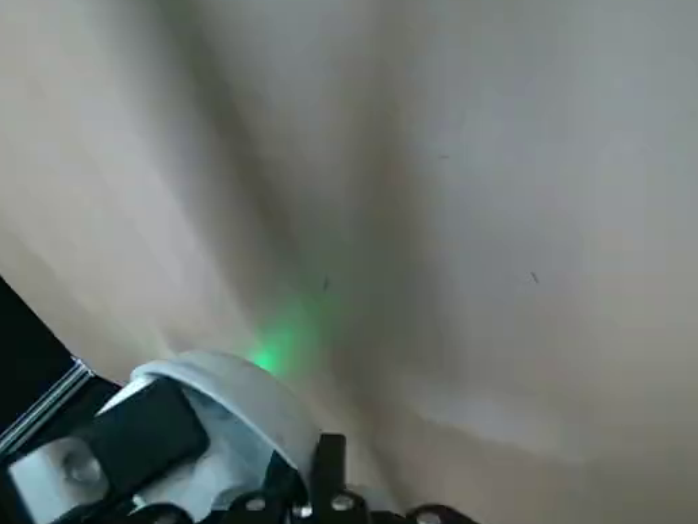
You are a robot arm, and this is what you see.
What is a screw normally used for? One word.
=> Fastening
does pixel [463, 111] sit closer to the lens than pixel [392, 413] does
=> yes
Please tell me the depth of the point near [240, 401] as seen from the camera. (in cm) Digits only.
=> 14.2
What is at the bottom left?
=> It is part of a black and white mechanical device, likely the gripper.
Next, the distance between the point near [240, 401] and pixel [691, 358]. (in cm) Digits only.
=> 31.1
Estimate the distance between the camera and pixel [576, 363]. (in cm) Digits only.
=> 38.7
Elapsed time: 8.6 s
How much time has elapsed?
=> 8.6 seconds
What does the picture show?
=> A black and white robot gripper with a curved white part sits at the lower left against a blurry, pale, shadowed surface with a green glow on it.
